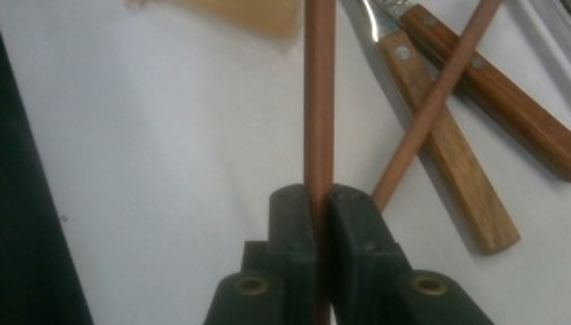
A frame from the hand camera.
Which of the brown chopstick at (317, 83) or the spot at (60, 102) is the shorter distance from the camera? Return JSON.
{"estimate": "brown chopstick at (317, 83)"}

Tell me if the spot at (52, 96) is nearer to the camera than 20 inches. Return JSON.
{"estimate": true}

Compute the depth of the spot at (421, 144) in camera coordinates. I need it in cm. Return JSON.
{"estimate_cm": 16.1}

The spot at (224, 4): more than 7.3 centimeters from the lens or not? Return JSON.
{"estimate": true}

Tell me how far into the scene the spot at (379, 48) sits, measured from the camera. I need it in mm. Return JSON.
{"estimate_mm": 179}

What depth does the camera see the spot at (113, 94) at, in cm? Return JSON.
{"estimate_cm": 18.1}

